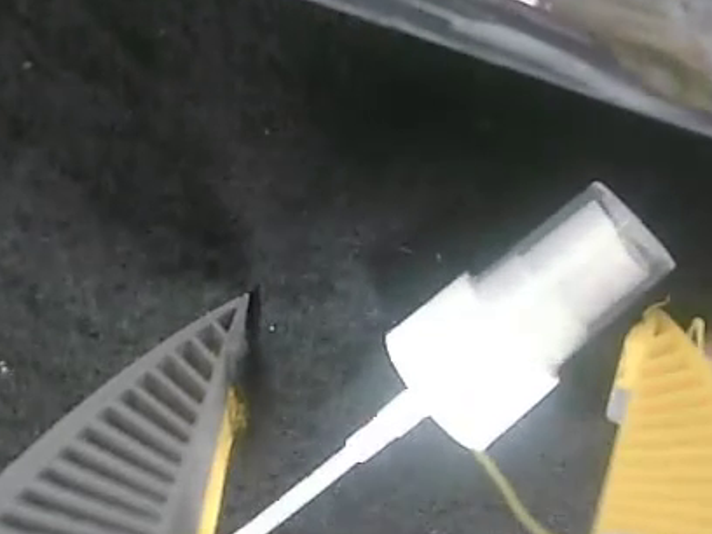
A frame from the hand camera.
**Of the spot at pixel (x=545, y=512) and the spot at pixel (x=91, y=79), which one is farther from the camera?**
The spot at pixel (x=545, y=512)

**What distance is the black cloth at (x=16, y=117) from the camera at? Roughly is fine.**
About 124 mm

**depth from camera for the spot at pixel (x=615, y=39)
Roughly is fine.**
About 121 mm

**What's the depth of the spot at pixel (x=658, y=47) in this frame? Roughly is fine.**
About 121 mm

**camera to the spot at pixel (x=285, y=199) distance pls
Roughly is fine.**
About 132 mm

